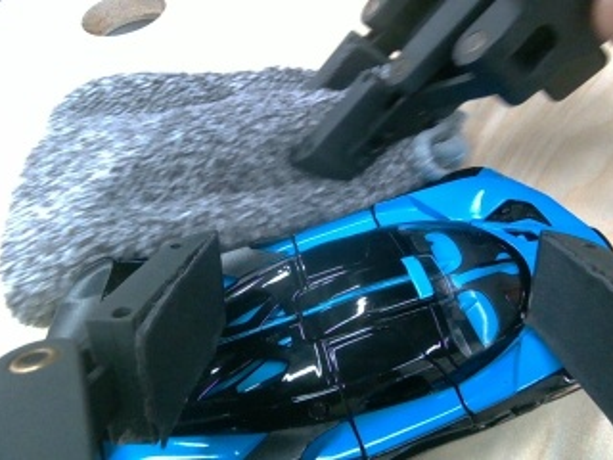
<question>What's the z-distance of the grey knitted cloth at (161,163) from the camera (cm)? Just the number.</question>
<answer>12.0</answer>
<question>From where this photo was taken, how far away is the point at (112,102) (cm)? Just the number.</question>
<answer>13.9</answer>
<question>Work out whether the point at (527,123) or the point at (16,303) is the more distant one.</question>
<answer>point at (527,123)</answer>
<question>Estimate the camera's range to the point at (131,156). (Unit: cm) Just the number.</question>
<answer>12.1</answer>
<question>checking depth order, the point at (537,267) or the point at (525,161) nearer the camera?</question>
<answer>point at (537,267)</answer>
<question>How far is the point at (16,303) from the grey knitted cloth at (161,163) (cm)? Just the number.</question>
<answer>5.0</answer>
